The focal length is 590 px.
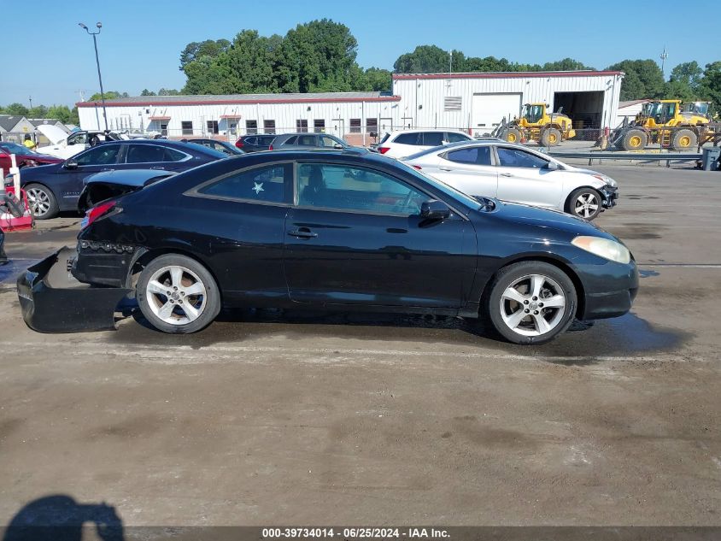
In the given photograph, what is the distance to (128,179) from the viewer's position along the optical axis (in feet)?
23.4

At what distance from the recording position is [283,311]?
600 cm

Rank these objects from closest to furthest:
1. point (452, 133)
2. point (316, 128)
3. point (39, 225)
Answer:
point (39, 225), point (452, 133), point (316, 128)

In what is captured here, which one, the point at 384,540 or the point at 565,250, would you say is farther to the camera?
the point at 565,250

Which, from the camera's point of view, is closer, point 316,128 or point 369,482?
point 369,482

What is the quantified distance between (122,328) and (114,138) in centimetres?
2311

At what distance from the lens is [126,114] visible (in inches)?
1995

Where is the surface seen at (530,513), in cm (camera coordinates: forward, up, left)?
(295, -121, -85)

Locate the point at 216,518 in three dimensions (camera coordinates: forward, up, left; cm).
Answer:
(290, -122, 71)

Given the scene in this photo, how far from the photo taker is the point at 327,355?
4.88 m

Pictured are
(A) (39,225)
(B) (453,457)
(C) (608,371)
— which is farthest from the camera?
(A) (39,225)

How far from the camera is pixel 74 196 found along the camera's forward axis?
1178 centimetres

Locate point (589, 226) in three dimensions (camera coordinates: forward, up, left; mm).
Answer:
(5408, 407, -2103)

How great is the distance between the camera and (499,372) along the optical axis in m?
4.59

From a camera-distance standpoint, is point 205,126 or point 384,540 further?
point 205,126

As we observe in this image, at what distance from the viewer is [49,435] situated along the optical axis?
144 inches

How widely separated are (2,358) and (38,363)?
372 millimetres

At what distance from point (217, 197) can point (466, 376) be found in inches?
103

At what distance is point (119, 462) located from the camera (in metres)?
3.36

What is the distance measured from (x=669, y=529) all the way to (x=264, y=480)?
2.04 metres

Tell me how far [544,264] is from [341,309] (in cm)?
178

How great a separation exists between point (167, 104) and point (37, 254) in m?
44.8

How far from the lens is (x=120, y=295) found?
5229 mm
